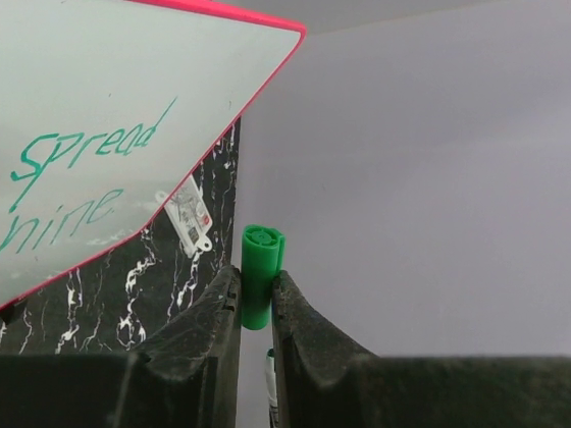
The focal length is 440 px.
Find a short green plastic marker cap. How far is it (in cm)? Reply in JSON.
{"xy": [260, 247], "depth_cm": 12.9}
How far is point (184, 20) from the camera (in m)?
0.214
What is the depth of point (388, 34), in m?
0.749
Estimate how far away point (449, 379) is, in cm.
3.2
